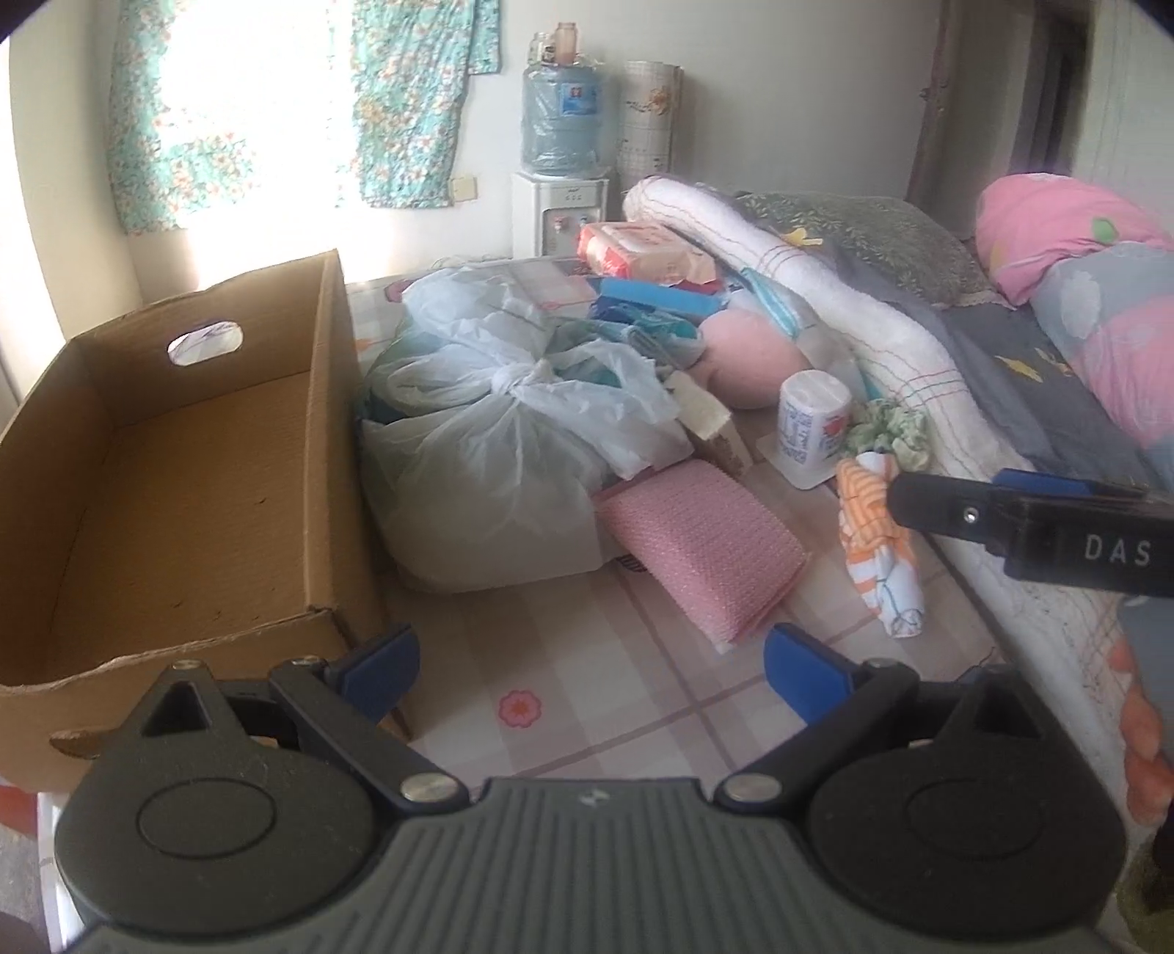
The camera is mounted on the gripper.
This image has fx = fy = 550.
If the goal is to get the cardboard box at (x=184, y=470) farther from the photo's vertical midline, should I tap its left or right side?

right

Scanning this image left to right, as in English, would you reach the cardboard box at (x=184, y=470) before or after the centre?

before

